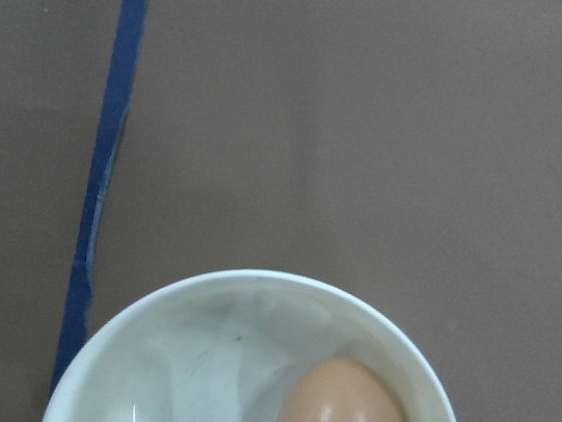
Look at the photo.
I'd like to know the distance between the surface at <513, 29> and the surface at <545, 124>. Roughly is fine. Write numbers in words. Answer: Four centimetres
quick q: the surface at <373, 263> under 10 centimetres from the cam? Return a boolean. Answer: False
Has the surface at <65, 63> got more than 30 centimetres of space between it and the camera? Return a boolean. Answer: False
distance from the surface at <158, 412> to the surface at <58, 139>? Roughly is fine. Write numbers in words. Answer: Eleven centimetres
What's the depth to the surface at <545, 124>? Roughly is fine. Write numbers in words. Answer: Nineteen centimetres
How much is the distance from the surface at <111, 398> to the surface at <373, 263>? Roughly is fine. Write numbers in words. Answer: Eleven centimetres
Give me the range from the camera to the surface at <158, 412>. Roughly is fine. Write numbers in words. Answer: Seventeen centimetres
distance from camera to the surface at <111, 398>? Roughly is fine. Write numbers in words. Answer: Sixteen centimetres
